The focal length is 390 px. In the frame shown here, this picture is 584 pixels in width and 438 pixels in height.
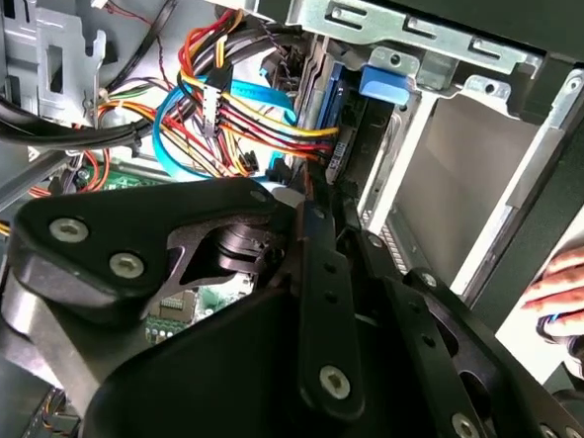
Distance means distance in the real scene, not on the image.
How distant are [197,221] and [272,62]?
205 millimetres

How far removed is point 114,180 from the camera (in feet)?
1.030

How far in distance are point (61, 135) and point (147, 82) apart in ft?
0.269

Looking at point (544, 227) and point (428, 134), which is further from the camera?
point (428, 134)

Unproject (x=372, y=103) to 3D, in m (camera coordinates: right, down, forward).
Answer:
(0.030, -0.044, 0.147)

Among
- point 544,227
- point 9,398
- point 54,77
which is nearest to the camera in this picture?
point 544,227

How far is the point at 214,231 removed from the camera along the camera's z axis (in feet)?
0.357

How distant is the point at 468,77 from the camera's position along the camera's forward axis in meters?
0.138

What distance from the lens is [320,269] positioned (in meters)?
0.090

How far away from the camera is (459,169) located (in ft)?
0.766

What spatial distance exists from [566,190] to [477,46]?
6.4 centimetres

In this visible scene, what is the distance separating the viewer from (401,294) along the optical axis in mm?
97

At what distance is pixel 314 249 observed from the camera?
97mm

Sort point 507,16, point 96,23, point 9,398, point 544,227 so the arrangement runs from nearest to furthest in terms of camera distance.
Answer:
point 507,16, point 544,227, point 96,23, point 9,398

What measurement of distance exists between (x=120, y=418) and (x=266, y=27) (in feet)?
0.677

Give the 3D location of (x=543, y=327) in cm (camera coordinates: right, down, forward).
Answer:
(25.7, 11.1, 39.3)

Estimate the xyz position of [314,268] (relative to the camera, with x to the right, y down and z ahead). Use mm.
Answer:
(5, 11, 89)

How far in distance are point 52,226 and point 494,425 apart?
0.100m

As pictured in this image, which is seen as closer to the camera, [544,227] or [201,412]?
[201,412]

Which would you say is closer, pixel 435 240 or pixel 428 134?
pixel 435 240

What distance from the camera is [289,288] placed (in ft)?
0.301

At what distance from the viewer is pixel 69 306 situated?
6.7 centimetres

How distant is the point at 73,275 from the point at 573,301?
0.413 metres
